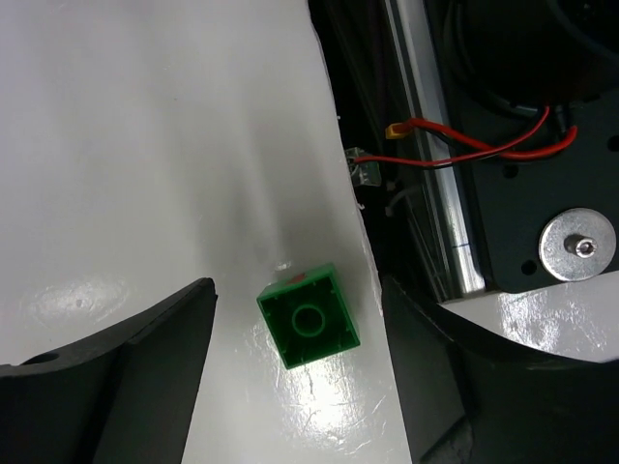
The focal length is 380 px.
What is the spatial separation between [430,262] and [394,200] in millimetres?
32

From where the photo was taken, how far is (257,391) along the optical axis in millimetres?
179

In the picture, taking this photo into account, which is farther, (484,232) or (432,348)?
(484,232)

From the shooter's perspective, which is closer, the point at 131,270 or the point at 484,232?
the point at 484,232

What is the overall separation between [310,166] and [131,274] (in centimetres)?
9.6

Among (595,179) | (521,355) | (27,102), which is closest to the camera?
(521,355)

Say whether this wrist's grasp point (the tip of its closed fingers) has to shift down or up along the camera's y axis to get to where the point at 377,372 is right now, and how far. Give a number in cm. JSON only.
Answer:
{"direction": "down", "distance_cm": 4.3}

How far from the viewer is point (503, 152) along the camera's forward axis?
0.143 m

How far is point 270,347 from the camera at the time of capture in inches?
6.88

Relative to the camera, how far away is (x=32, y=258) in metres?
0.179

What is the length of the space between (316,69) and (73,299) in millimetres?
154

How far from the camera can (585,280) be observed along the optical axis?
160mm

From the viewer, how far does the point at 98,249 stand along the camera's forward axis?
175mm

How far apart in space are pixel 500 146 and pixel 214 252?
4.91 inches

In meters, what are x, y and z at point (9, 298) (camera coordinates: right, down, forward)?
(-0.147, 0.031, 0.184)

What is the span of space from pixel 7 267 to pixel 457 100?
216 mm

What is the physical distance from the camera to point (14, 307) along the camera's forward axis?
7.25 inches

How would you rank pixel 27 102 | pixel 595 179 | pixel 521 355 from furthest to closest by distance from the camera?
pixel 27 102 → pixel 595 179 → pixel 521 355

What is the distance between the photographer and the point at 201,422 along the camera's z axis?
0.184m

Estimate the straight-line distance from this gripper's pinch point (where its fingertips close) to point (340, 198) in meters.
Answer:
0.041

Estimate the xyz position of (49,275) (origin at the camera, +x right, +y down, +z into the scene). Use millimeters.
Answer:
(-124, 19, 180)

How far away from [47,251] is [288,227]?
115 mm

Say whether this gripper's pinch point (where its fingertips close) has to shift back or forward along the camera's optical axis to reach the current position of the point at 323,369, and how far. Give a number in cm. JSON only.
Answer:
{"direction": "forward", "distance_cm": 2.6}

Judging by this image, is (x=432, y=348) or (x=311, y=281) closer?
(x=432, y=348)

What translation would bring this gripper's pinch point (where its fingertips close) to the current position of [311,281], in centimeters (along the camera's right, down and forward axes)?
(0.5, 0.0, 0.6)

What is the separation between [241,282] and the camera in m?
0.171

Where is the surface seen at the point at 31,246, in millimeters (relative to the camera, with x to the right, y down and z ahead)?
(-132, 5, 179)
